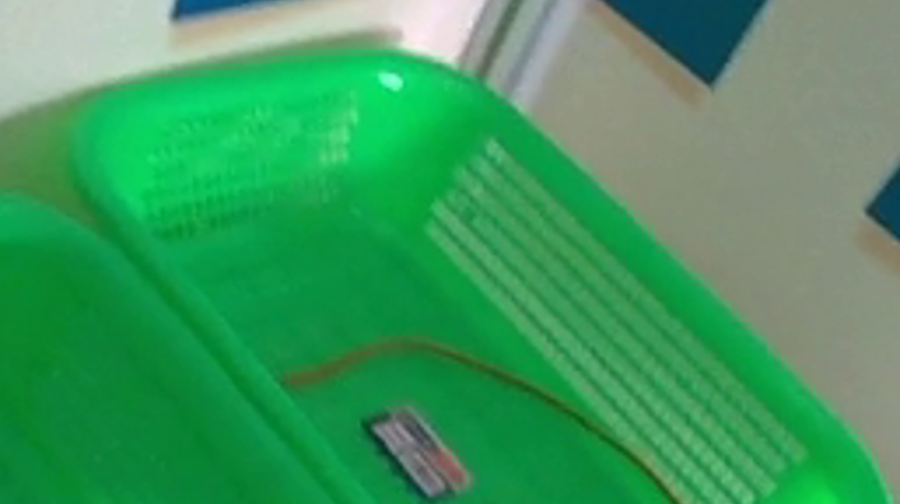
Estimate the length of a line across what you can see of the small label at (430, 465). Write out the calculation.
Actual span ~ 5.4 cm
Edges: (384, 414), (456, 495)
Apparent span = sqrt((456 - 384)**2 + (495 - 414)**2) = 108 px
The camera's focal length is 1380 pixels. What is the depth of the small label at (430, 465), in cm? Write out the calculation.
Depth = focal length * actual span / apparent span = 1380 * 5.4 / 108 = 69.0 cm
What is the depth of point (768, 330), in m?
0.808
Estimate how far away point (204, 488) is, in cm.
53.6
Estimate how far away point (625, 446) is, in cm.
71.5
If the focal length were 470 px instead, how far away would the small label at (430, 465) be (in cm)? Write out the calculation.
Depth = focal length * actual span / apparent span = 470 * 5.4 / 108 = 23.5 cm
